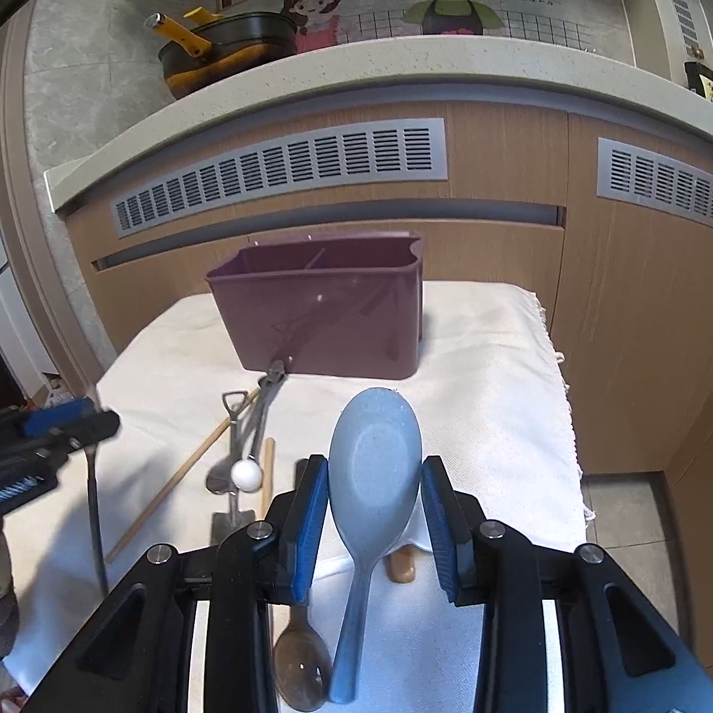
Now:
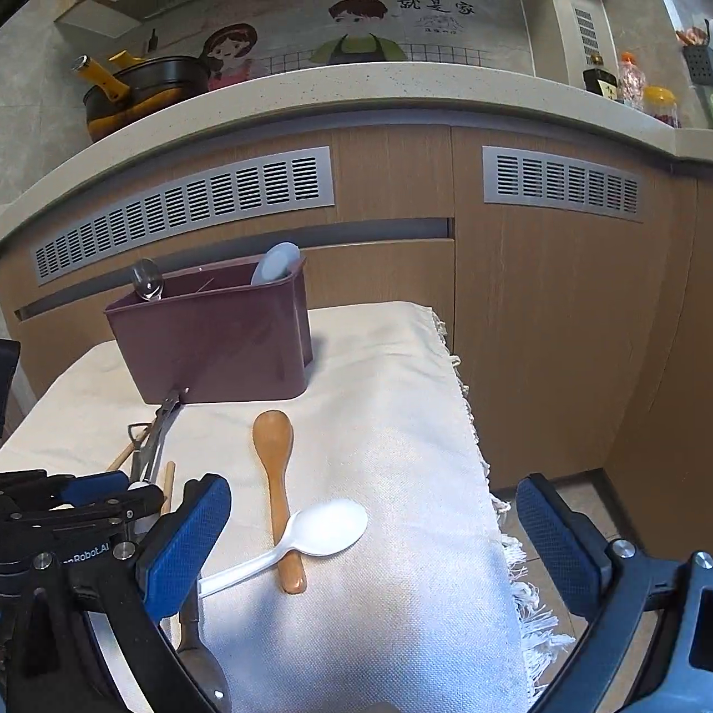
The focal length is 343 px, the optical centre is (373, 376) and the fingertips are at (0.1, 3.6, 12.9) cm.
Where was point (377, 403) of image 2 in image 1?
[489, 398]
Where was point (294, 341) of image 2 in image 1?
[412, 325]
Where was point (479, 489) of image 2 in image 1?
[574, 497]
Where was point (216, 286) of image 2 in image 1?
[334, 263]
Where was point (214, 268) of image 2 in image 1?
[324, 237]
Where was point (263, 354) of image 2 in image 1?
[375, 331]
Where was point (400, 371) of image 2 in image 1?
[511, 365]
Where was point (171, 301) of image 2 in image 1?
[284, 275]
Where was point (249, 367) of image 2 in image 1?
[360, 342]
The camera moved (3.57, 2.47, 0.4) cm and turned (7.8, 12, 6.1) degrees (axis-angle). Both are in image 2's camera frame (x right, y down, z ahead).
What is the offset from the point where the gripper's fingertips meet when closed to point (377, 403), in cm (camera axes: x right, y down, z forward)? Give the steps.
Same point in image 1: (489, 398)
Lens distortion: too large to triangulate
Depth by eye: about 25.7 cm
Right of the camera = (x - centre x) * depth / focal length = (377 - 373) * 25.7 / 343 = 0.3 cm
Down from the camera = (y - centre y) * depth / focal length = (403 - 376) * 25.7 / 343 = 2.0 cm
Offset = (right, down, depth) - fingertips = (0.3, 2.0, 25.7) - (0.1, 3.6, 12.9) = (0.2, -1.6, 12.8) cm
Between the fingers? no
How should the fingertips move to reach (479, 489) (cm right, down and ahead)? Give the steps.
Same point in image 1: (574, 497)
Lens distortion: too large to triangulate
Depth by eye: about 19.1 cm
Right of the camera: about 6.4 cm
Down from the camera: about 6.8 cm
Offset = (right, down, depth) - fingertips = (6.4, 6.8, 19.1) - (0.1, 3.6, 12.9) = (6.3, 3.2, 6.2) cm
Between the fingers? no
